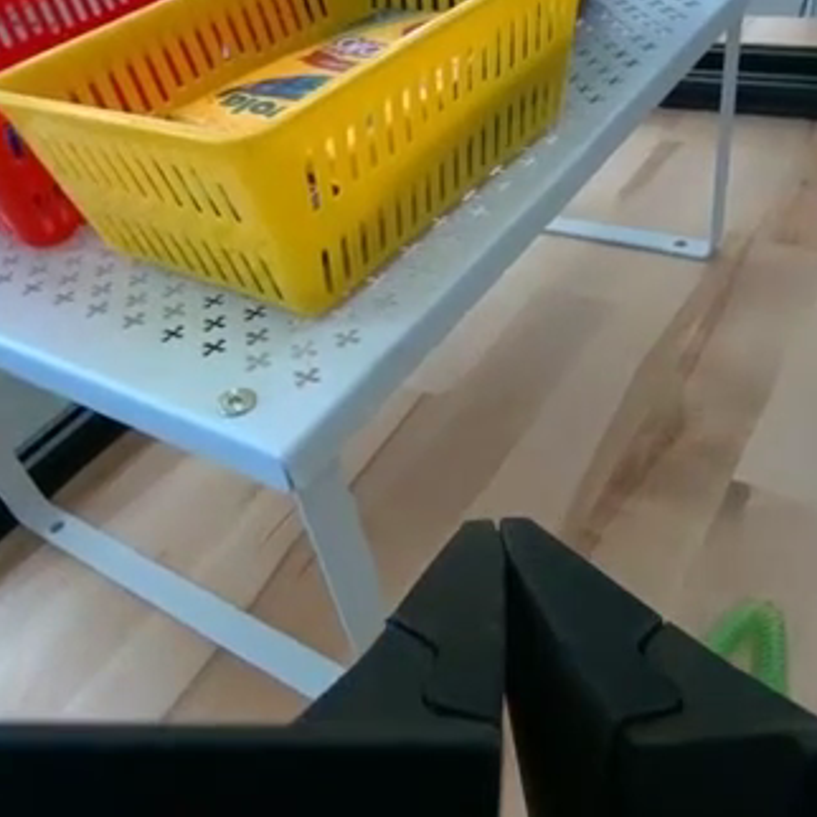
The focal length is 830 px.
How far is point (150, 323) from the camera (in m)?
0.223
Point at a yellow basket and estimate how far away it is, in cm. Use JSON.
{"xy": [275, 209], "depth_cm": 18.3}
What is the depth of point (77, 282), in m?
0.247
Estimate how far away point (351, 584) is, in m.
0.214
